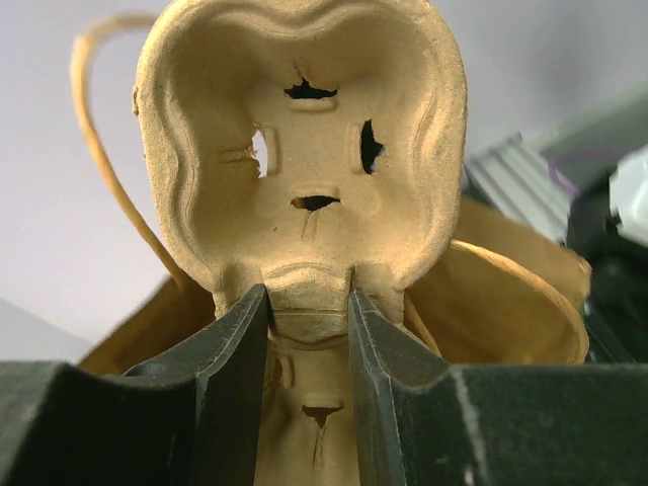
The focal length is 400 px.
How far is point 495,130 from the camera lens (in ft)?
1.899

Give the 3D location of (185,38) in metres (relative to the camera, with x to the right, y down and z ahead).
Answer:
(-0.043, -0.064, 0.121)

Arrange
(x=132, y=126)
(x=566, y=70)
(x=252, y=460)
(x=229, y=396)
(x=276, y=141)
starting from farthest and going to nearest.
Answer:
(x=566, y=70) → (x=132, y=126) → (x=276, y=141) → (x=252, y=460) → (x=229, y=396)

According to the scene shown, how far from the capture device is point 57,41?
0.412 meters

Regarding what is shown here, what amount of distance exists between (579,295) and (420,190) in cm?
12.9

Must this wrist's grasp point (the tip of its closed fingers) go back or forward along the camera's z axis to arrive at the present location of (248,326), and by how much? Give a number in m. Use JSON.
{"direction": "back", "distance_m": 0.044}

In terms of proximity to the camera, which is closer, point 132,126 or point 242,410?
point 242,410

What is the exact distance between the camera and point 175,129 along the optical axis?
0.130 metres

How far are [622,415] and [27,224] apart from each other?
0.686m

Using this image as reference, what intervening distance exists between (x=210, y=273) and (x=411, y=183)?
0.078 m

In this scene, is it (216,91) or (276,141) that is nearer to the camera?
(216,91)

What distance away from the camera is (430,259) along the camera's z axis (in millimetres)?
138

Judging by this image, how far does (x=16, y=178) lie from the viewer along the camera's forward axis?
50.5 centimetres

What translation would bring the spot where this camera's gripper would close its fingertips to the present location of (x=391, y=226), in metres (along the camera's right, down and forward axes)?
(0.031, -0.027, 0.005)

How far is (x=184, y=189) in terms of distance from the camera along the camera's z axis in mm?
136

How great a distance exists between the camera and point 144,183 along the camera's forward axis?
0.539m

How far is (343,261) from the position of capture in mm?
145

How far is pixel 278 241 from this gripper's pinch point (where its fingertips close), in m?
0.027

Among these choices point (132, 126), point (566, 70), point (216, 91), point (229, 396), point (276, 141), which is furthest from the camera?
point (566, 70)

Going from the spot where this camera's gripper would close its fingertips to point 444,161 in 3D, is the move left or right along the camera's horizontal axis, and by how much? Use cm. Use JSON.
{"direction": "right", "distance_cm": 4.5}

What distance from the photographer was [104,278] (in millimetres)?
642

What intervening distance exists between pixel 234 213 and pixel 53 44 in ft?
1.353

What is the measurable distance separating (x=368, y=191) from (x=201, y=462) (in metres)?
0.123

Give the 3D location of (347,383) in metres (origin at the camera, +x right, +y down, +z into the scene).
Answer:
(0.008, 0.054, 0.158)

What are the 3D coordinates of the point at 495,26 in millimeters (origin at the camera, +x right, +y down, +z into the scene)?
(208, -272, 483)

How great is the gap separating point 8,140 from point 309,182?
1.612 ft

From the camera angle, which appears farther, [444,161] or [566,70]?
[566,70]
